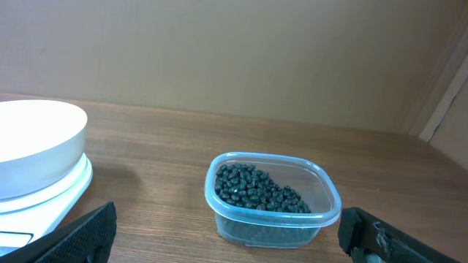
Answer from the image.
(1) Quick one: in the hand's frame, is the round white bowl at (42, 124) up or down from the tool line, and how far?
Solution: Move the gripper 0.07 metres down.
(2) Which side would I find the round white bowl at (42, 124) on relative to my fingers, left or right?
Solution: That's left.
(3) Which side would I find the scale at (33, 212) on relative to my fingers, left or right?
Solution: That's left.
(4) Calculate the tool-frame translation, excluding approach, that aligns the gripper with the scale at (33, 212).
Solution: You'd move 0.23 metres left and 0.13 metres down.
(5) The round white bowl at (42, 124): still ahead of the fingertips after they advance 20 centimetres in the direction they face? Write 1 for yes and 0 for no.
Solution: 1
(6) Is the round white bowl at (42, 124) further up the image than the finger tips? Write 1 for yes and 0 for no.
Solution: 1.
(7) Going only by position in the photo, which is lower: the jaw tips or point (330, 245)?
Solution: Point (330, 245) is lower in the photo.
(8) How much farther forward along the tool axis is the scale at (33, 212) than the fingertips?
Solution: Estimated 0.13 metres.
